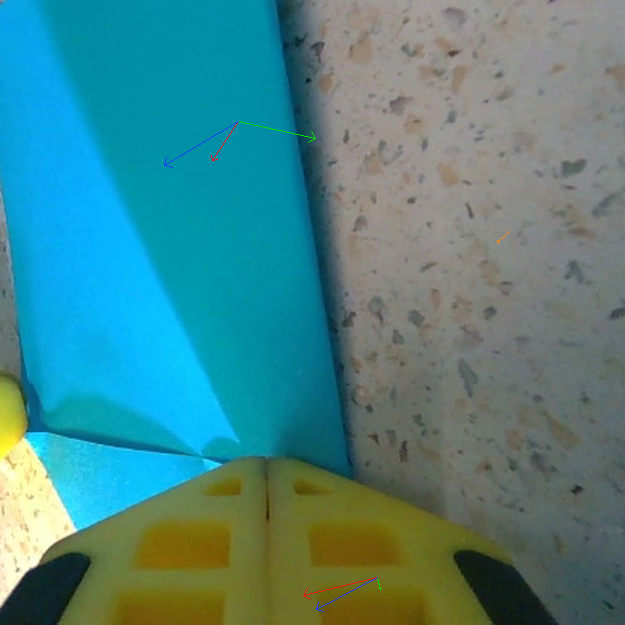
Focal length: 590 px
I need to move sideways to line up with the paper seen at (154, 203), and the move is 0.9 in to the left.
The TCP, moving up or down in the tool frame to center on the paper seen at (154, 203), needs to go 1.3 in up.
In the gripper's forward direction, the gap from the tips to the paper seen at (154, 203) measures 1.5 in.
